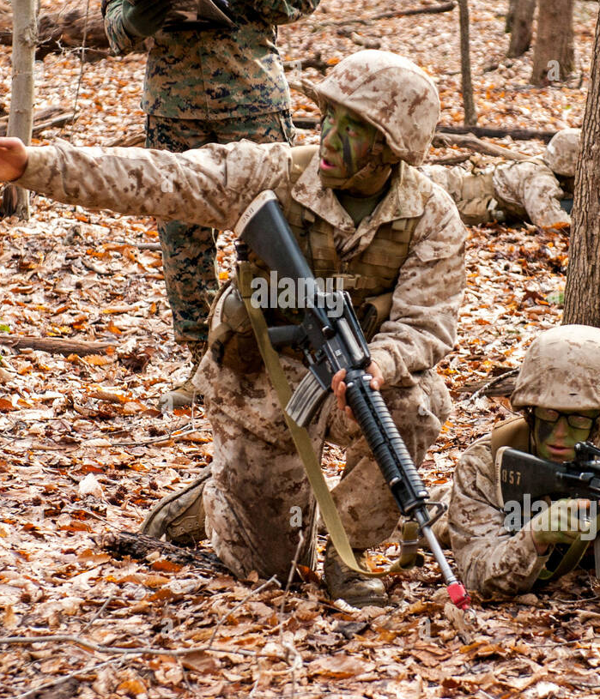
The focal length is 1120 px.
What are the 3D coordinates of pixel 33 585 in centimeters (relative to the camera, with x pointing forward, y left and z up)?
(413, 98, -87)

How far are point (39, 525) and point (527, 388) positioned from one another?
211 centimetres

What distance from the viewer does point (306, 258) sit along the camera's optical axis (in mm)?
4129

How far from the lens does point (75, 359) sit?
6.65 meters

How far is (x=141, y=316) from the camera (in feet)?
24.7

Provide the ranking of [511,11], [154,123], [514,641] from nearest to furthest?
[514,641], [154,123], [511,11]

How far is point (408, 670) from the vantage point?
11.8 feet

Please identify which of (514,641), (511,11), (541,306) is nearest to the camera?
(514,641)

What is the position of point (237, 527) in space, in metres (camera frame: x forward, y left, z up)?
(4.37, 0.24, -0.69)

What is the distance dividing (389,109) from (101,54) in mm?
10557

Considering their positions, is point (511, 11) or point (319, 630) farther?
point (511, 11)

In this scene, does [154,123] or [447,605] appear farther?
[154,123]

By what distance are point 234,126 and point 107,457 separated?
1828 mm

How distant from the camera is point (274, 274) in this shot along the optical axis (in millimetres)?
4051

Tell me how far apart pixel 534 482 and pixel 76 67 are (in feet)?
35.6

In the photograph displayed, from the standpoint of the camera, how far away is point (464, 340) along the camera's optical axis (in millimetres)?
7234

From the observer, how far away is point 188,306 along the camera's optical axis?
605 cm

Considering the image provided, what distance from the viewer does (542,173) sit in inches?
368

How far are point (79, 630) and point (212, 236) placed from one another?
2.70 meters

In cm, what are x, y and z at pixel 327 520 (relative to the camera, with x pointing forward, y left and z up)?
(399, -10, -61)

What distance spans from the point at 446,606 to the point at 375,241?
1.35 metres

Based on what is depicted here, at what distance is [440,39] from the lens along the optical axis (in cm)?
1670

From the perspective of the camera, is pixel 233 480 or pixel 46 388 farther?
pixel 46 388
